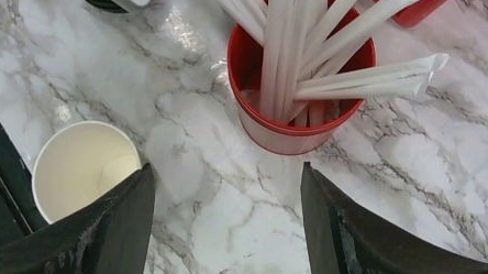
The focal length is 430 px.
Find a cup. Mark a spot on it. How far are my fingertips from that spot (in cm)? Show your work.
Where the fingertips would meet: at (227, 178), depth ≈ 14.9 cm
Cup: at (91, 156), depth ≈ 40.0 cm
Ahead = object depth − fingertip depth = 40.0 − 14.9 = 25.1 cm
Right of the fingertips ≈ -13.6 cm
Down from the fingertips ≈ 1.3 cm
Total distance = √(ahead² + right² + down²) = √(25.1² + (-13.6)² + 1.3²) = 28.6 cm
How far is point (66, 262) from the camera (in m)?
0.077
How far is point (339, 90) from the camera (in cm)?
31.1
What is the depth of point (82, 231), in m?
0.091
